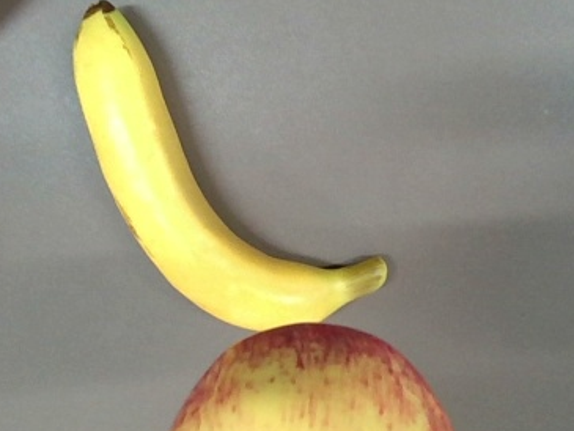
Query: Please identify which of the spot at pixel <508, 400> and the spot at pixel <134, 90> is nearest the camera.
Result: The spot at pixel <134, 90>.
Query: Please identify which of the spot at pixel <71, 403> and the spot at pixel <250, 8> is nearest the camera.
Result: The spot at pixel <250, 8>.
Query: Please identify which of the spot at pixel <357, 65> and the spot at pixel <71, 395> is nearest the camera.
Result: The spot at pixel <357, 65>.
Query: Give the 3D distance separating the spot at pixel <508, 400> and the spot at pixel <71, 395>. In centimetres, please.
Result: 25.4 centimetres.
